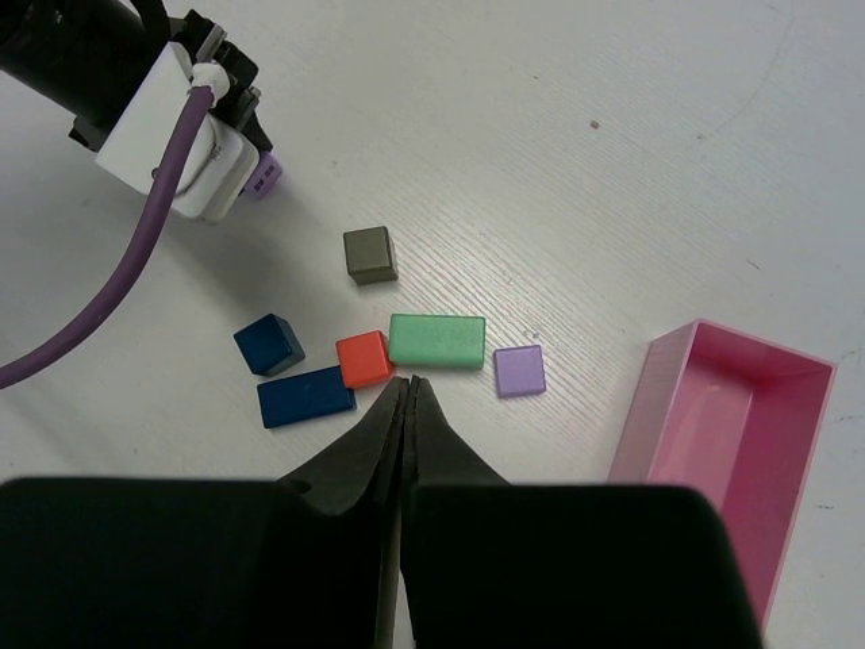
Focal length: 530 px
Seen from the camera, does reaching the green brick @ [439, 341] from its right put the hand between the blue brick @ [302, 398] and the green brick @ [439, 341]? Answer: No
Pushing the blue brick @ [302, 398] in a straight line until it touches the light purple cube @ [521, 377]: which way does the blue brick @ [302, 398] travel in the camera's view, left or right? Answer: Right
A gripper heading camera-left to come level with the light purple cube @ [521, 377] halts here. Which error is this, stopped short or overshot? Answer: Overshot
